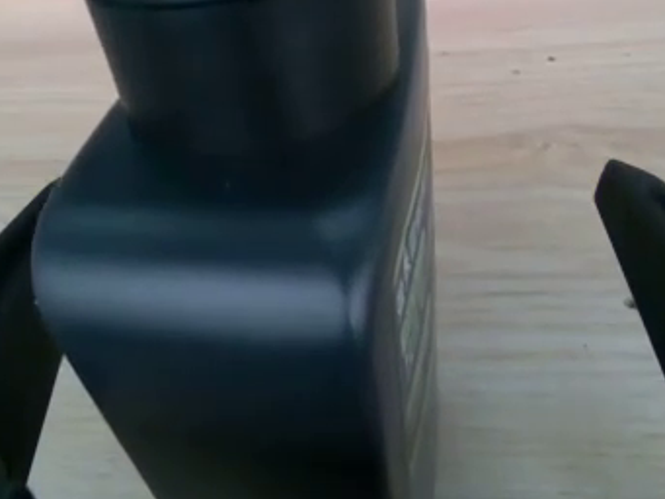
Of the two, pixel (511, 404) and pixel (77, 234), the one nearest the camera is pixel (77, 234).
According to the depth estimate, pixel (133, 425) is 7.5 centimeters from the camera.
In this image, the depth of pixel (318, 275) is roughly 5.8 centimeters.
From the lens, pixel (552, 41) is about 26.5 centimeters away.
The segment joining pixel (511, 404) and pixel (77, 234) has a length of 12.3 centimeters.
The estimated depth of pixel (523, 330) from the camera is 17.3 centimeters.
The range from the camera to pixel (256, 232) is 6.0 centimeters.
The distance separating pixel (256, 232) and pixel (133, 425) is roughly 3.1 centimeters.
